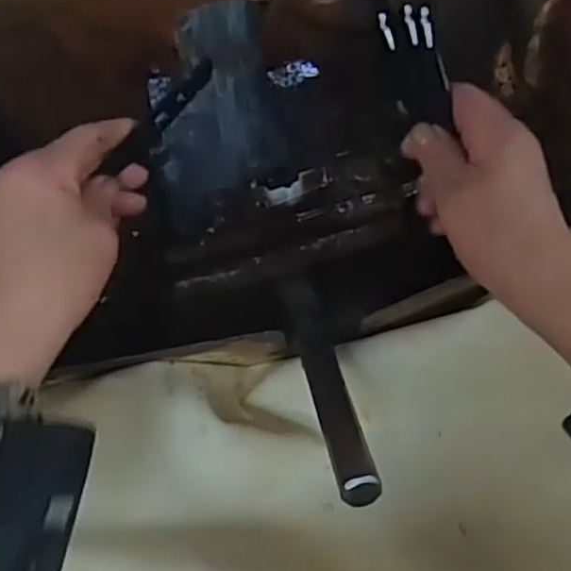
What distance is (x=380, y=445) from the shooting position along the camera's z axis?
0.414 metres

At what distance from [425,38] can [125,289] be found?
33.8cm

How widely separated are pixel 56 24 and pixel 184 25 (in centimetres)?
8.2

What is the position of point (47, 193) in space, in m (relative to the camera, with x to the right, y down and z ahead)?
(-0.110, -0.043, 0.328)

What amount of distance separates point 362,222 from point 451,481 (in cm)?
17.0

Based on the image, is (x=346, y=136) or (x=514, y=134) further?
(x=346, y=136)

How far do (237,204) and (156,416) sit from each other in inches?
5.81

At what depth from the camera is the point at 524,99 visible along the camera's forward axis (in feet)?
1.749

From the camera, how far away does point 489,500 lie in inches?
15.23

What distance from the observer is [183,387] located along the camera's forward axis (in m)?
0.406

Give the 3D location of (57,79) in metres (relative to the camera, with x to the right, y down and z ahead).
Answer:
(-0.168, -0.152, 0.524)

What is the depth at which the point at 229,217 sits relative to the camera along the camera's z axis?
0.454 metres

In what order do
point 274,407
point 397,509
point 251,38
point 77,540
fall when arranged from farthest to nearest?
point 251,38 > point 274,407 > point 397,509 > point 77,540

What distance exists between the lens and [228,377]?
1.453ft

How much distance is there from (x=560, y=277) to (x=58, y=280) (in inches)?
8.92

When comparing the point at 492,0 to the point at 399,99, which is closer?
the point at 399,99

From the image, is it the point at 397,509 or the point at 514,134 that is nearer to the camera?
the point at 514,134

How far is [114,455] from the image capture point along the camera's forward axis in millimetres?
376

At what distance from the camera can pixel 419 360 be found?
16.19 inches

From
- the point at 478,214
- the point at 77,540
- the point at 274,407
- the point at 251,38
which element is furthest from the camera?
the point at 251,38

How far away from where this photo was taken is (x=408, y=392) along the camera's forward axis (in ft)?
1.356

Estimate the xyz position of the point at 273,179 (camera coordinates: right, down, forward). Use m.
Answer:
(-0.008, -0.071, 0.464)

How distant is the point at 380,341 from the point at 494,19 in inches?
10.29
